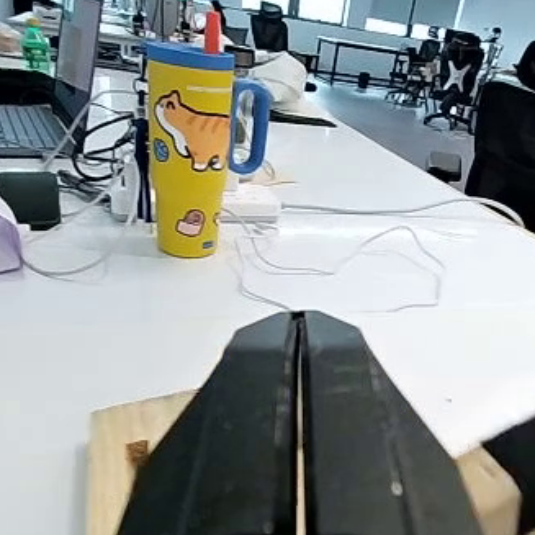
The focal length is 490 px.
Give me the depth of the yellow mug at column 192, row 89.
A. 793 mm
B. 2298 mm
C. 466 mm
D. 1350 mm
C. 466 mm

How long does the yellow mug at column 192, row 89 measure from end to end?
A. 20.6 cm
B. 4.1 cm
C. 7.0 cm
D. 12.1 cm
A. 20.6 cm

